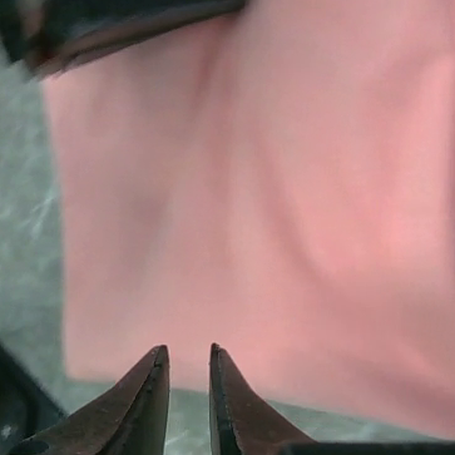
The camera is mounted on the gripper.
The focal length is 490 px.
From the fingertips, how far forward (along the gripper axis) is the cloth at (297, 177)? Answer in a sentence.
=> In the gripper's forward direction, the gap from the tips to the cloth measures 7.8 cm.
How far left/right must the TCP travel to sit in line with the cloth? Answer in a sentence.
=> Measured sideways from the fingers, the position of the cloth is 4.1 cm to the right.
